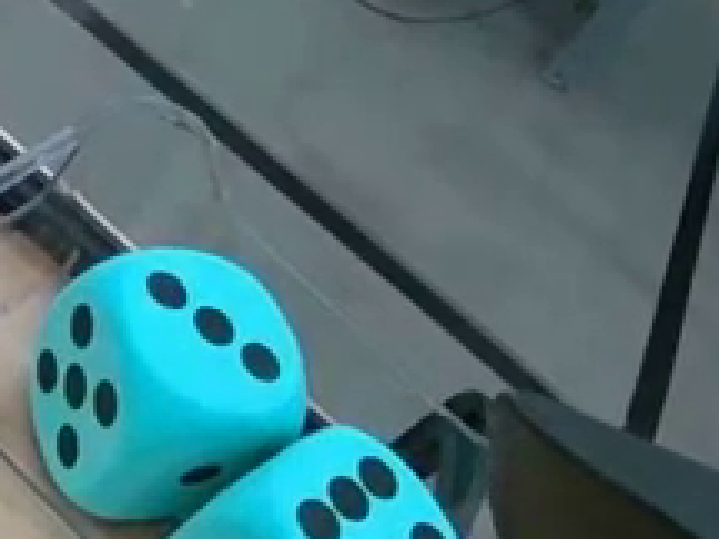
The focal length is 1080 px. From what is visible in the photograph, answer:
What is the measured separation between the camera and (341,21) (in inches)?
106.92

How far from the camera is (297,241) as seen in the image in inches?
81.59

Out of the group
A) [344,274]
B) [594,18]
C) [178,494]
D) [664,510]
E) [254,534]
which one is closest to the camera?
[664,510]

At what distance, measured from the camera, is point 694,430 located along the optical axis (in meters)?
2.454

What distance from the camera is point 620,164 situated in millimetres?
3086

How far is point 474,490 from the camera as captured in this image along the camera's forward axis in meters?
0.487

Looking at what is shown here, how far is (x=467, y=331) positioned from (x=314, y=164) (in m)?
0.450

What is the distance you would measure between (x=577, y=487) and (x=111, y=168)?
15.52 inches

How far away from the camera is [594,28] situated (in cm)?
313.4

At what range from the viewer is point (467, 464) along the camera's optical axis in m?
0.492

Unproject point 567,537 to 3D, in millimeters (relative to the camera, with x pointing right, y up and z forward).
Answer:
(17, -22, 97)

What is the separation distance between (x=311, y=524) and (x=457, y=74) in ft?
8.527

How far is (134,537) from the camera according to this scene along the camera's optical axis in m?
0.419

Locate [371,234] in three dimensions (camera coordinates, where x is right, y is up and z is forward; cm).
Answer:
(1.5, 7.0, 221.8)

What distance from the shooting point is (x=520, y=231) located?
256.3 centimetres

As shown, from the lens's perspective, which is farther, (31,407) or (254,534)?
(31,407)

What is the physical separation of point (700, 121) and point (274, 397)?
339.9 centimetres

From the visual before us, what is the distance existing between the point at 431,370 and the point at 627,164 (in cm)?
128.3

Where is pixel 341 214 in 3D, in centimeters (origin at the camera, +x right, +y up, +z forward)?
(-4.4, 11.0, 220.7)

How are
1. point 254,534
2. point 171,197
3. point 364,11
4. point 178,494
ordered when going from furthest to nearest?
point 364,11 → point 171,197 → point 178,494 → point 254,534

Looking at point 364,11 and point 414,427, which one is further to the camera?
point 364,11

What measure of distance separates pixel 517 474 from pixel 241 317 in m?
0.312

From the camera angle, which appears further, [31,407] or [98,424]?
[31,407]
